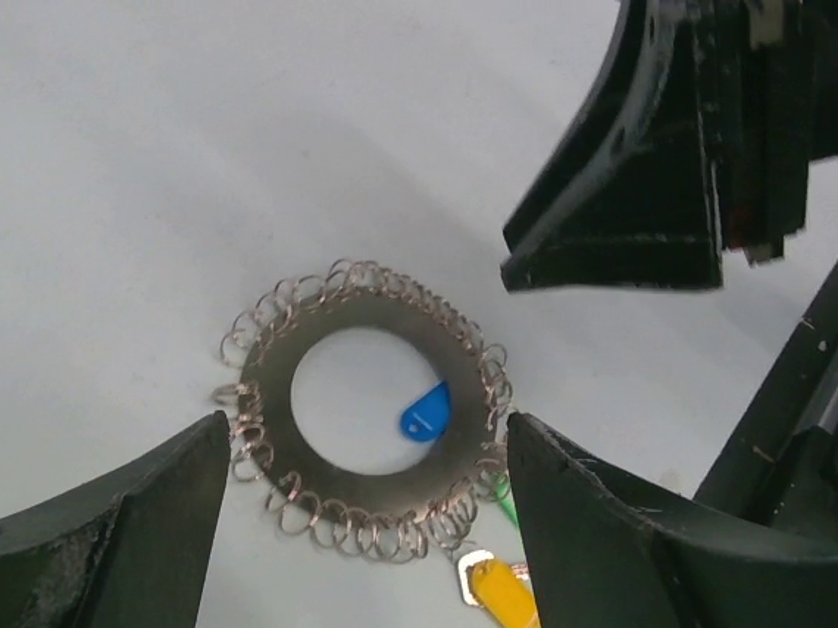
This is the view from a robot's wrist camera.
Give the along-axis distance from the fingertip plane to the metal disc @ (405, 491). Give it in cm. 5.2cm.
Give the along-axis distance from the fingertip plane to the yellow key @ (500, 589). Give it in cm. 0.9cm.
Say whether the arm needs to shift left or right to align with the yellow key @ (500, 589). Right.
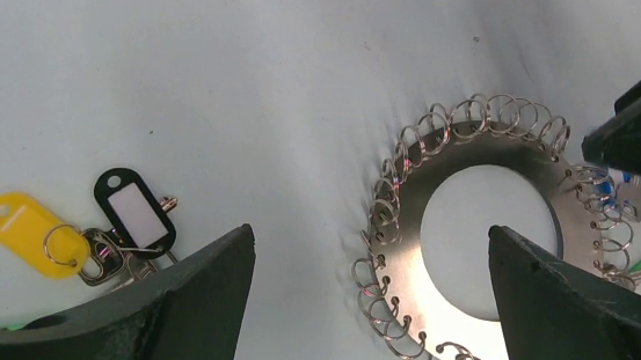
Give the along-axis distance from the fingertip plane to the small key @ (629, 195). Give it in cm. 9.2cm.
Give the along-axis distance from the fingertip plane to the yellow key @ (27, 221). Give it in cm. 3.2cm.
Say whether the arm needs to shift left or right to align with the yellow key @ (27, 221). Left.
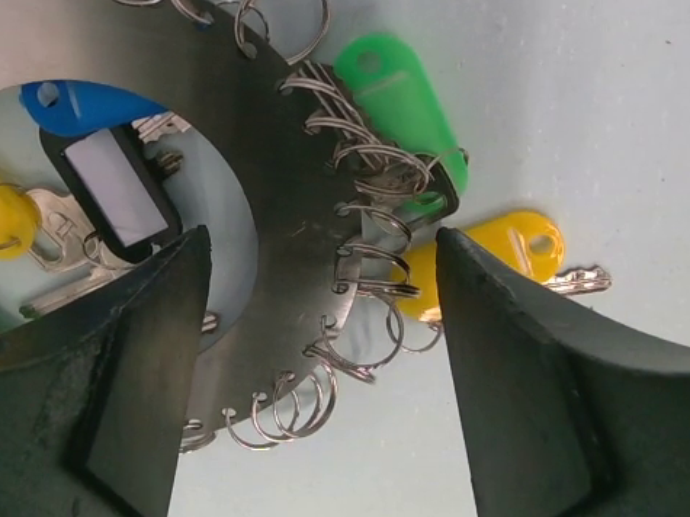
Give the along-axis distance from the fingertip plane to the metal disc @ (29, 32). Give it in cm. 2.7cm.
Say whether the arm needs to shift left or right to align with the yellow key @ (5, 218). Left.
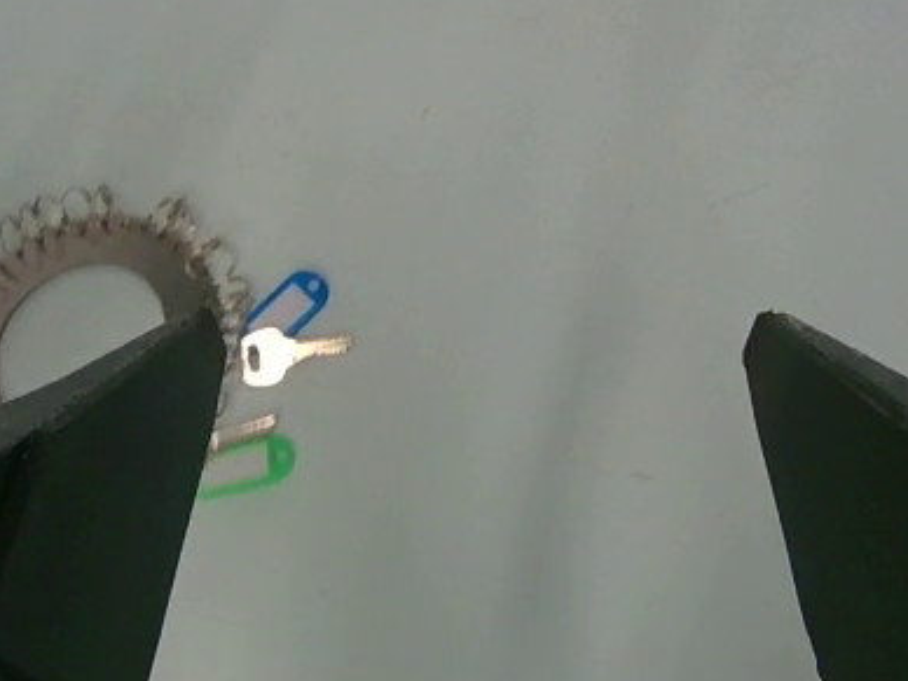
Give the along-axis distance from the fingertip plane to the small key @ (270, 352). Give it in cm. 14.4cm.
Say whether the arm needs to shift left or right to align with the small key @ (270, 352). Left.
